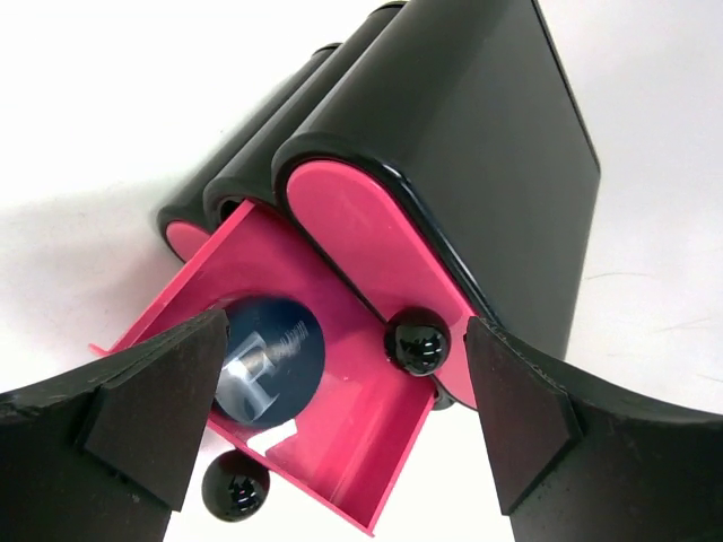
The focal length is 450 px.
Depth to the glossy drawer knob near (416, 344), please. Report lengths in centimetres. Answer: About 18.8 cm.
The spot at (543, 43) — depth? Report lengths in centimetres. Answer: About 25.7 cm.
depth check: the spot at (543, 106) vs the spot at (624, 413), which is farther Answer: The spot at (543, 106).
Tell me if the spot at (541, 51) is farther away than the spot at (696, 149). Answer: No.
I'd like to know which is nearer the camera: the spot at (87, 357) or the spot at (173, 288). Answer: The spot at (173, 288).
